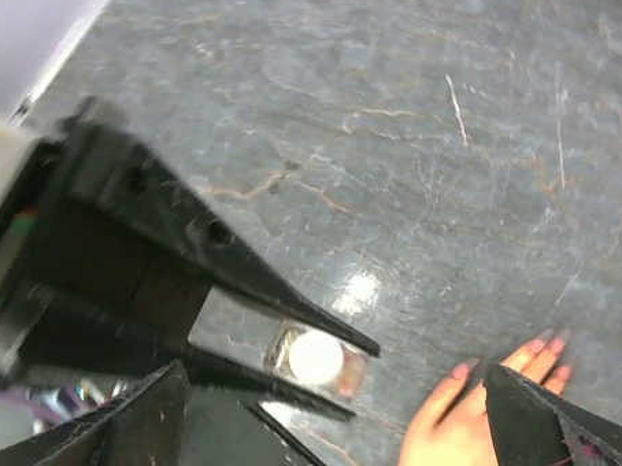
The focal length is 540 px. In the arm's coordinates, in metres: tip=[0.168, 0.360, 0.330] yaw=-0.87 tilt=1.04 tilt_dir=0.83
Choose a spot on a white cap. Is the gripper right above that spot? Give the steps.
White cap: at (315, 357)
Going straight down, the gripper lands at: (420, 385)
Gap right in the image ≈ -0.014 m
Gap up in the image ≈ 0.008 m
Image right, in the arm's axes = (cos(yaw), sin(yaw)) = (cos(-0.87), sin(-0.87)) = (0.645, -0.764)
Image up, in the arm's axes = (-sin(yaw), cos(yaw)) = (0.764, 0.645)
Move = gap right * image right + gap up * image up = -0.014 * (0.645, -0.764) + 0.008 * (0.764, 0.645) = (-0.003, 0.016) m
Goal = tip + move = (0.168, 0.360) + (-0.003, 0.016) = (0.165, 0.376) m
Length of the move = sqrt((-0.003)^2 + 0.016^2) = 0.016 m
Lined up (within 0.02 m)? 0.016 < 0.02, so yes
